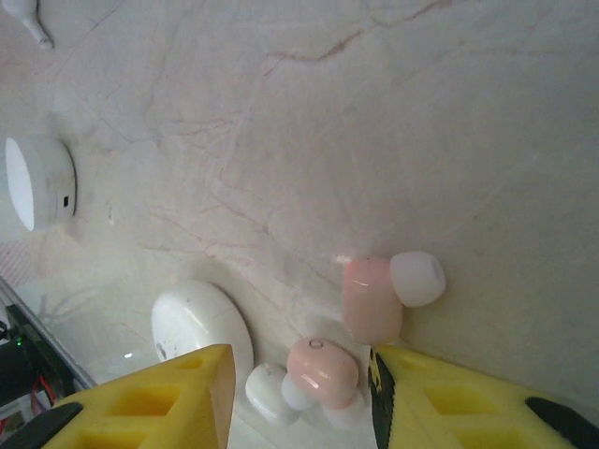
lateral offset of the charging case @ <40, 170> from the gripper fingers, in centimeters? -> About 14.0 centimeters to the left.
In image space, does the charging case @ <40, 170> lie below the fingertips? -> No.
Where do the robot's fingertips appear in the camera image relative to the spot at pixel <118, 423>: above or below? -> The robot's fingertips appear above the spot at pixel <118, 423> in the camera image.
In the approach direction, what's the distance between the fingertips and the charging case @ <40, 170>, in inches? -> 4.8 inches more.
